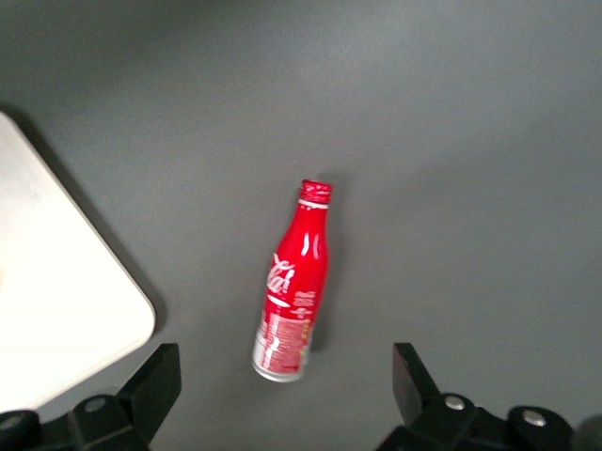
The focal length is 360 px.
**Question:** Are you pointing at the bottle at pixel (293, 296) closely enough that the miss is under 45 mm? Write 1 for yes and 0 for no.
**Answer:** 1

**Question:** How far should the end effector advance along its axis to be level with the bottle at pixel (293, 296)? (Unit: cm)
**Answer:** Looks like 14.4 cm.

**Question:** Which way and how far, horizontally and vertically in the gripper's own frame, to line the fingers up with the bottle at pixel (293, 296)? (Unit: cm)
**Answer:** Go 0.1 cm to the left and 2.4 cm down.

